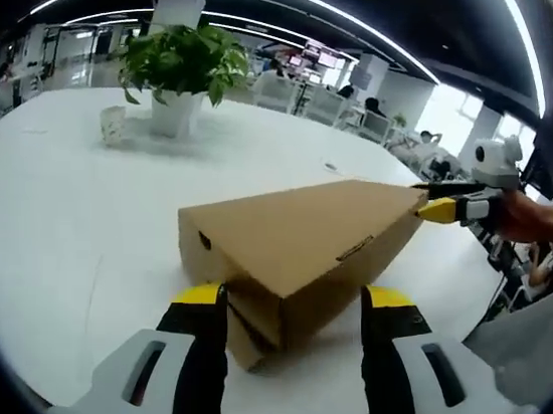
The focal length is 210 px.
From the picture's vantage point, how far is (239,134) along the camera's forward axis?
0.633 m

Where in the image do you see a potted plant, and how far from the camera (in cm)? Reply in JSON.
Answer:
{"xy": [183, 65], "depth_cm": 36.0}

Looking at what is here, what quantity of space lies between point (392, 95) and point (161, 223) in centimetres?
704.8

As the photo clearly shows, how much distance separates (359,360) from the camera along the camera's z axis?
0.200 metres

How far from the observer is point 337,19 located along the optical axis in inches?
137.34

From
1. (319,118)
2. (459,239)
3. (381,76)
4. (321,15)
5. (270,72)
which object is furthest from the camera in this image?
(381,76)

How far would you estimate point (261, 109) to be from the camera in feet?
3.297

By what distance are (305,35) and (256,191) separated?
22.376ft

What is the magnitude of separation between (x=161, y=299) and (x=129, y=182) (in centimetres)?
23.4

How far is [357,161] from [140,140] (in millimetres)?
755

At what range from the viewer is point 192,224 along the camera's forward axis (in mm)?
168

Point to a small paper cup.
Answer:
[112, 124]

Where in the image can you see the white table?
(50, 216)

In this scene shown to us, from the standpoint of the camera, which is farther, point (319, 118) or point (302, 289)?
point (319, 118)

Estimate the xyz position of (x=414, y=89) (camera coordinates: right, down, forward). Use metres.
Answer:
(4.070, -3.471, 4.655)

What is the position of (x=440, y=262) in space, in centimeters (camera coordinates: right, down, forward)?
(41.2, 14.8, 40.9)

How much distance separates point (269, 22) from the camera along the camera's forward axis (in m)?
4.421

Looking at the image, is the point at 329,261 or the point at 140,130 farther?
the point at 140,130

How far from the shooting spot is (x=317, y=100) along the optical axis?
2771 mm

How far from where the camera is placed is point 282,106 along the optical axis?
2451mm
